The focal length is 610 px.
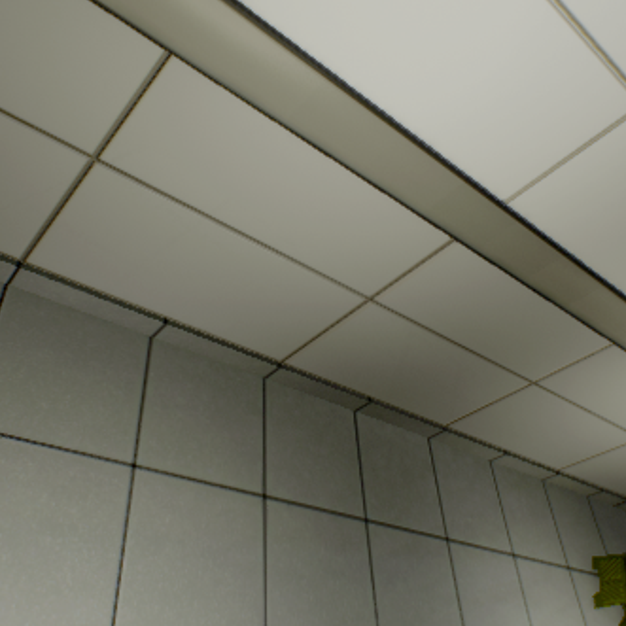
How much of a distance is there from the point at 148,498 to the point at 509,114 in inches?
59.3

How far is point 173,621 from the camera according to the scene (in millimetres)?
1742

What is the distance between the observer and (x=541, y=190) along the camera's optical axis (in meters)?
1.73

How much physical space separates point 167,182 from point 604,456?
9.48 feet

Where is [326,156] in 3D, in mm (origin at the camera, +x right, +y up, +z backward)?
(35, 405, -1530)

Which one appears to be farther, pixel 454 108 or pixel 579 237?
pixel 579 237

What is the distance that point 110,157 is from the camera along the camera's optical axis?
1557 millimetres

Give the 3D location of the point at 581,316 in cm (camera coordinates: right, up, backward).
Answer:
(97, -1, -217)

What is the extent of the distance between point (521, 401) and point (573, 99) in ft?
5.35

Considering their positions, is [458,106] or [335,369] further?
[335,369]

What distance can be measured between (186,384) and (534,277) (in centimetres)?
125

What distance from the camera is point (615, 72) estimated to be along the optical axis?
1.43 metres

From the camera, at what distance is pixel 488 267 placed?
6.56ft

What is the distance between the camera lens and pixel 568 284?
2.02m

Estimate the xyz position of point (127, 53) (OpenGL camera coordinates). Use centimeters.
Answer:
(-41, 58, -133)

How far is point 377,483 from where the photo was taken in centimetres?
259

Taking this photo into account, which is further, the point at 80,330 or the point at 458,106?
the point at 80,330

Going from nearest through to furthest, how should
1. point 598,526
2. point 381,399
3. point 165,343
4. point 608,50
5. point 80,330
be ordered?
point 608,50, point 80,330, point 165,343, point 381,399, point 598,526

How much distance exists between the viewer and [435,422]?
9.54 feet

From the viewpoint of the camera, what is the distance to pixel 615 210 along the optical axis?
181 centimetres

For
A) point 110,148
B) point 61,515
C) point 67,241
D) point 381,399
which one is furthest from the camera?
point 381,399

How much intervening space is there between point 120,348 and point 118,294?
0.63ft

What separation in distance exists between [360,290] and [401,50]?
2.87 feet
